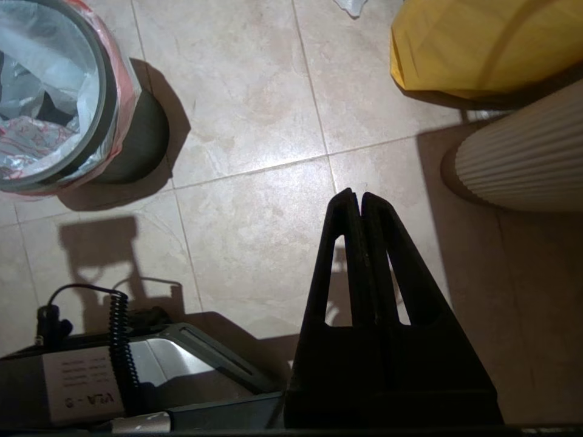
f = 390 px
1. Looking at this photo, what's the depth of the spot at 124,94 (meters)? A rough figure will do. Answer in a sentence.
The depth of the spot at 124,94 is 0.53 m.
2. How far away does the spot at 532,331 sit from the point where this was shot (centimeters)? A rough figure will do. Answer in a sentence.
In this image, the depth of the spot at 532,331 is roughly 73 cm.
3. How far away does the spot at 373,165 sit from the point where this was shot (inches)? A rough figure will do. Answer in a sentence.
In this image, the depth of the spot at 373,165 is roughly 29 in.
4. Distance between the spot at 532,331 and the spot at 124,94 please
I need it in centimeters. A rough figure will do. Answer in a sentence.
The distance of the spot at 532,331 from the spot at 124,94 is about 81 cm.
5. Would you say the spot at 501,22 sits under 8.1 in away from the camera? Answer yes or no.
No
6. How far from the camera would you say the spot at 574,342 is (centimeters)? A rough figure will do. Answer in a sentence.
Along the camera's viewing axis, the spot at 574,342 is 72 cm out.
